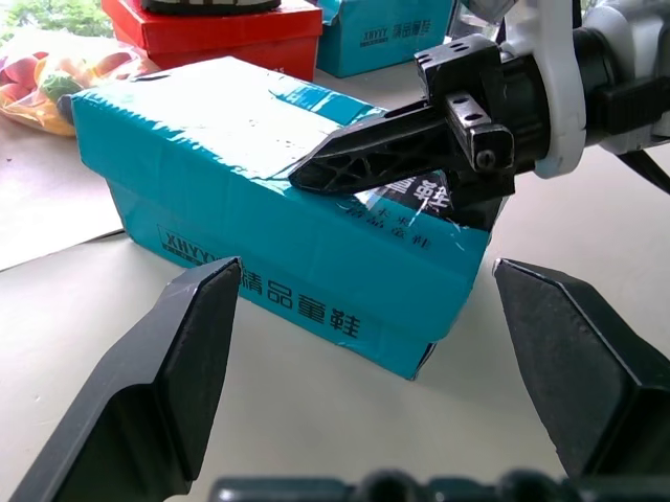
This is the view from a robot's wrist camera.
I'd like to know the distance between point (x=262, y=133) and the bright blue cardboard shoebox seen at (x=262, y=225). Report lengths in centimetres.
It's about 5.4 centimeters.
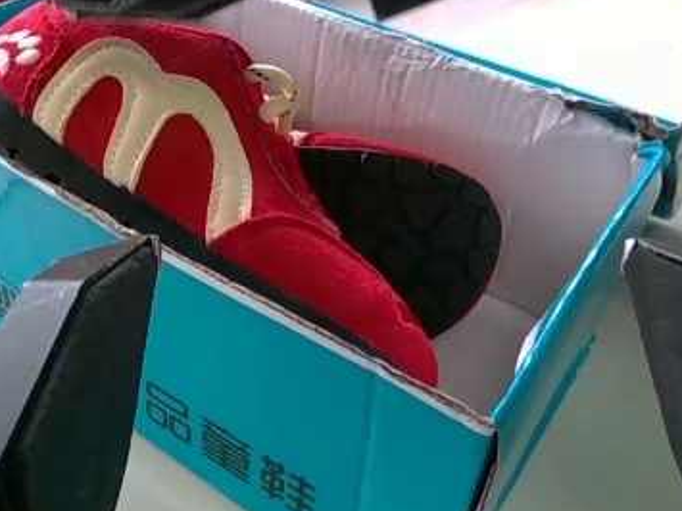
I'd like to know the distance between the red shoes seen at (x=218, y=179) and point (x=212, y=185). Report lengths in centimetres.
It's about 0.2 centimeters.
